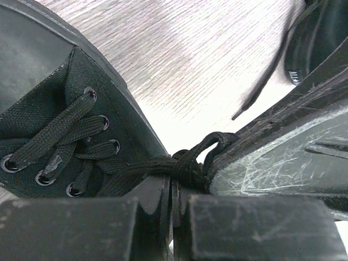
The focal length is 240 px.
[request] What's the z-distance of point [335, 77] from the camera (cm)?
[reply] Roughly 8.1 centimetres
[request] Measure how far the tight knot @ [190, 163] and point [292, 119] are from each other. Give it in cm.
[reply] Roughly 4.1 centimetres
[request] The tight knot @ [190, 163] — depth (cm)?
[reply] Roughly 9.6 centimetres
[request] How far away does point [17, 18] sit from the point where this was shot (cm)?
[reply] Roughly 9.5 centimetres
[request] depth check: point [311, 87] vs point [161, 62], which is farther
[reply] Point [161, 62]
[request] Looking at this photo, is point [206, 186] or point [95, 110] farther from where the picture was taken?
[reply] Point [95, 110]
